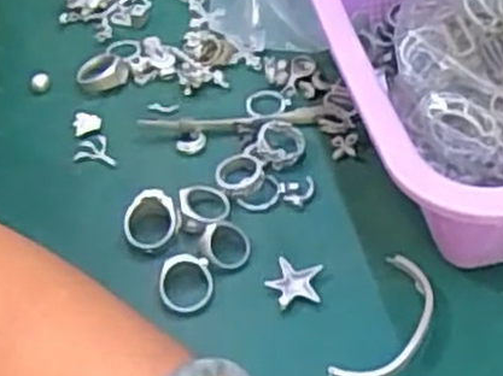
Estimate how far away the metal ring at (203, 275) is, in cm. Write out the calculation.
Edge pixels: (185, 252), (185, 315)
Actual span ≈ 2.7 cm
Apparent span = 315 − 252 = 63 px
Focal length ≈ 860 px
Depth = focal length × actual span ÷ apparent span = 860 × 2.7 ÷ 63 = 36.9 cm
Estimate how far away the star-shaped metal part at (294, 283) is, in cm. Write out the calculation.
Edge pixels: (264, 284), (323, 267)
Actual span ≈ 2.7 cm
Apparent span = √((323 − 264)² + (284 − 267)²) = 61 px
Depth = focal length × actual span ÷ apparent span = 860 × 2.7 ÷ 61 = 38.1 cm
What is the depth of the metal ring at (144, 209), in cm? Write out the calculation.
Edge pixels: (150, 188), (150, 254)
Actual span ≈ 3.0 cm
Apparent span = 254 − 188 = 66 px
Depth = focal length × actual span ÷ apparent span = 860 × 3.0 ÷ 66 = 39.1 cm
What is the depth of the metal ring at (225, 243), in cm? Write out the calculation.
Edge pixels: (199, 246), (251, 246)
Actual span ≈ 2.3 cm
Apparent span = 251 − 199 = 52 px
Depth = focal length × actual span ÷ apparent span = 860 × 2.3 ÷ 52 = 38.0 cm
